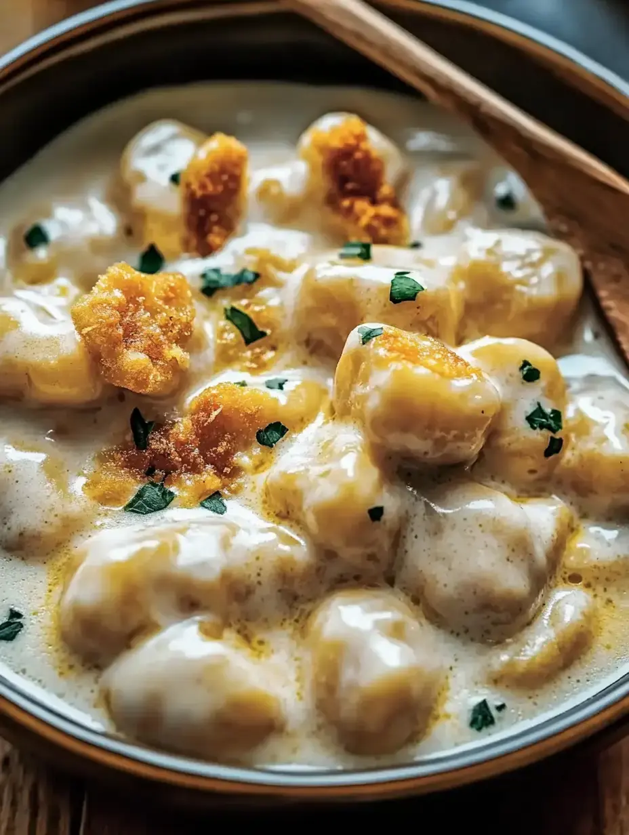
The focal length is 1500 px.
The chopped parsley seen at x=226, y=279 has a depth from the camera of 0.280 meters.
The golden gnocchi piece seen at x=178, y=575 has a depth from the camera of 0.239 meters.
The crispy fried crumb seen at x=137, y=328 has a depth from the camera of 0.261 meters.
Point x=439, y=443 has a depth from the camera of 0.245 meters.
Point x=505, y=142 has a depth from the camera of 0.287 meters.
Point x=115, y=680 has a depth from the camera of 0.237 meters.
